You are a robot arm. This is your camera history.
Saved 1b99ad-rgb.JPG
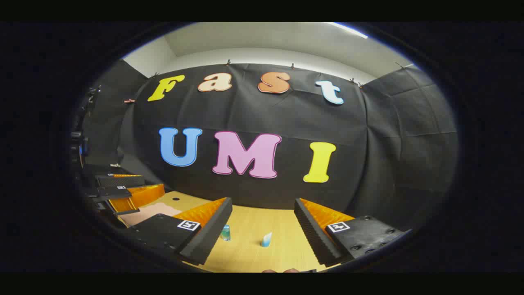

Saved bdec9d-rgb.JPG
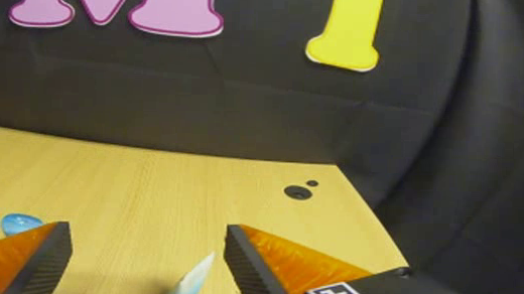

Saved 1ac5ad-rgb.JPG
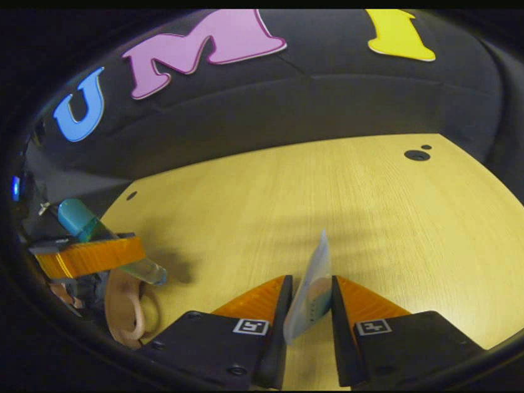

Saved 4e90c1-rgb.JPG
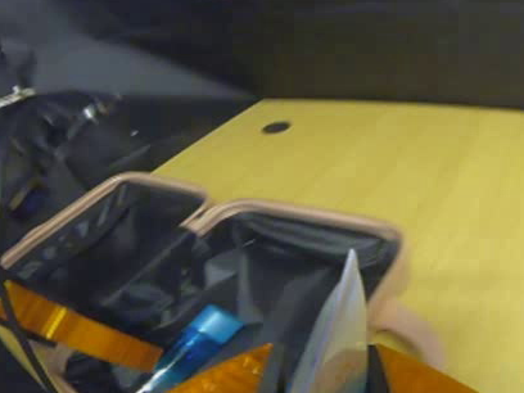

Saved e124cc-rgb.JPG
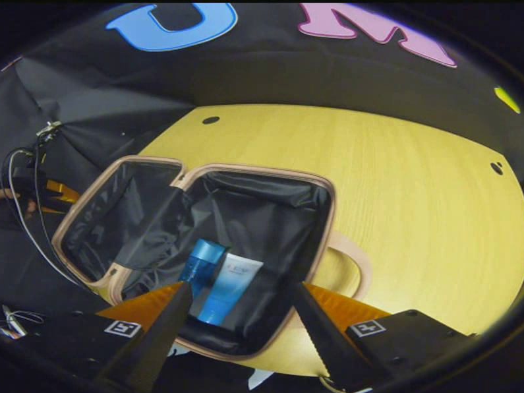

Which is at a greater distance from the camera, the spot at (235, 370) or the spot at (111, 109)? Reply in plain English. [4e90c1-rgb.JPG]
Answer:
My answer is the spot at (111, 109).
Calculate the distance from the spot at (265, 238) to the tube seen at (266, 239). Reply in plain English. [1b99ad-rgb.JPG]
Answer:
Close to 0.005 meters.
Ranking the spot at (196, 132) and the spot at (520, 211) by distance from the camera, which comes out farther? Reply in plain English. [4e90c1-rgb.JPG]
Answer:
the spot at (196, 132)
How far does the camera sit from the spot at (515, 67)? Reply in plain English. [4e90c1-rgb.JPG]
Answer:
It's 0.449 meters away.
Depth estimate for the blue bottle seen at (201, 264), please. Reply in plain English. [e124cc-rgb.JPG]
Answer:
Somewhere near 0.257 meters.
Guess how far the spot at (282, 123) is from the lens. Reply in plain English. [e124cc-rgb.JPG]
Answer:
Roughly 0.489 meters from the viewpoint.
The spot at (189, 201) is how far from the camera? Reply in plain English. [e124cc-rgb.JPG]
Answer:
0.311 meters.
